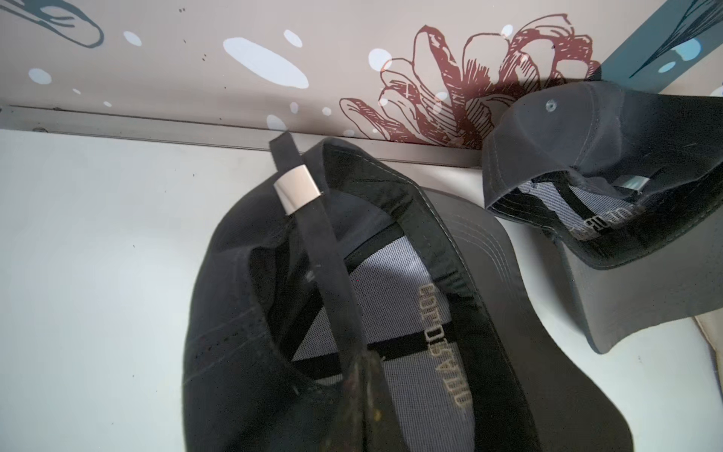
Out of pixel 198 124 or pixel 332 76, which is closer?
pixel 332 76

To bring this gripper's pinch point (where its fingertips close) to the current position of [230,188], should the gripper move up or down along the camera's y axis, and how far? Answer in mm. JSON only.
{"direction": "up", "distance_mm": 78}

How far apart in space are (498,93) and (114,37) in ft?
1.035

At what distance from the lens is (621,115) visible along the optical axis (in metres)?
0.225

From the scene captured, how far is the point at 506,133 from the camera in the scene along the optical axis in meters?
0.181

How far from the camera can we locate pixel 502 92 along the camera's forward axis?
9.43 inches

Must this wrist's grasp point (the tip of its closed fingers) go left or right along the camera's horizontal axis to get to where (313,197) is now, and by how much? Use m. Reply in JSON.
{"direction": "left", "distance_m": 0.023}

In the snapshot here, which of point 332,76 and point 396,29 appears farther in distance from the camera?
point 332,76

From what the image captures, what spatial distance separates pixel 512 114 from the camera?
0.183 meters

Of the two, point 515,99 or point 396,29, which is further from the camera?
point 515,99

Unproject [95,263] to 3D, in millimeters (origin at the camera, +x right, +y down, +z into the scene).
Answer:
(-200, 30, 192)

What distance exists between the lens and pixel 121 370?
0.579 feet

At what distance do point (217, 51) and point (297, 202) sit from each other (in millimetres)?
158

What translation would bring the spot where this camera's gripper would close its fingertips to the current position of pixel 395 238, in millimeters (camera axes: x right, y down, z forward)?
(30, -37, 114)

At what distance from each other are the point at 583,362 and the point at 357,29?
321 mm

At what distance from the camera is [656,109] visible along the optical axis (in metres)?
0.229

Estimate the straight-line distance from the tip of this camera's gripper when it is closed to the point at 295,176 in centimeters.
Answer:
8.7

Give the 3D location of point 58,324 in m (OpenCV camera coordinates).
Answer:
(-0.212, 0.068, 0.178)

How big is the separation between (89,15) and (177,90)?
0.210ft

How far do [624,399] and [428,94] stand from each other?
0.307 meters

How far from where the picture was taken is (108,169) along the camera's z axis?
0.212m

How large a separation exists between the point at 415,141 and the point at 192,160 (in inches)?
8.77

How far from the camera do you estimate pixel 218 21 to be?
17.8 centimetres

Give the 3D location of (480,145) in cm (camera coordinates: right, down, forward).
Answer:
(13.9, -8.1, 29.4)

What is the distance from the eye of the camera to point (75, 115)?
24.2 centimetres
